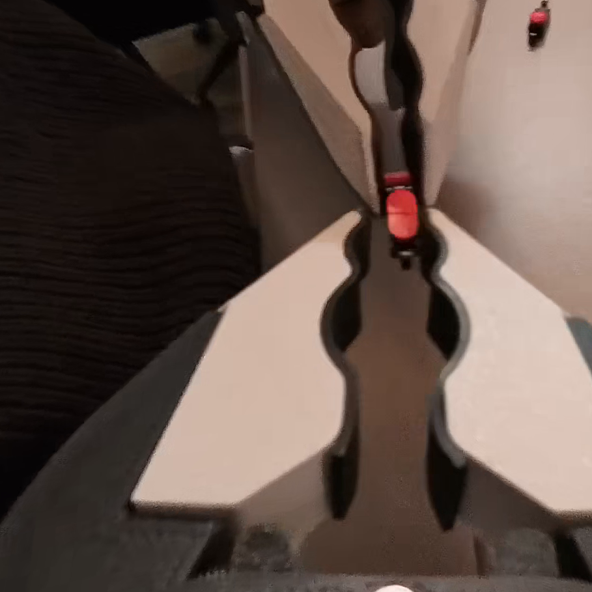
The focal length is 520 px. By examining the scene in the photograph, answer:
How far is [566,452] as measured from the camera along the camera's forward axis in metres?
0.066

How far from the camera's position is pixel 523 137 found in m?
0.221

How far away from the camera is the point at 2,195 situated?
0.666 ft

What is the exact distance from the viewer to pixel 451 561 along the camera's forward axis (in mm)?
161

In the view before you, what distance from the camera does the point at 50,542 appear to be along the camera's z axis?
0.226 feet

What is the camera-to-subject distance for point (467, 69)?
0.836ft

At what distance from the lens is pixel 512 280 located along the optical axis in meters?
0.097

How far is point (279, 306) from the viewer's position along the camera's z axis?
9.9cm
